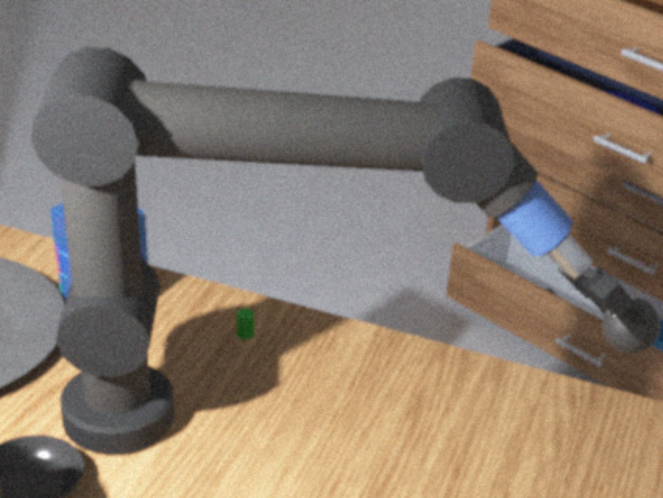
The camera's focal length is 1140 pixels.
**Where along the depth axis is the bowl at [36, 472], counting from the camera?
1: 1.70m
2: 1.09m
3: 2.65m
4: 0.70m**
2

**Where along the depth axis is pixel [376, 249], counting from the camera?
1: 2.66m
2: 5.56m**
1

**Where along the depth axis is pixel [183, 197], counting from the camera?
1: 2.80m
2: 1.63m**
1

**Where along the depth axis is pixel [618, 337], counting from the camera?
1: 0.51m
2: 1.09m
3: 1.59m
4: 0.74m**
2

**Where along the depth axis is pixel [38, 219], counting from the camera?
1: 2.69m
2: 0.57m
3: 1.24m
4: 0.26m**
1

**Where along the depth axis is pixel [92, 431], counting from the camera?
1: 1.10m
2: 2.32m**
1

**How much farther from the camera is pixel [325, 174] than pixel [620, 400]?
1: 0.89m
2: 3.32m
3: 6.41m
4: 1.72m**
4

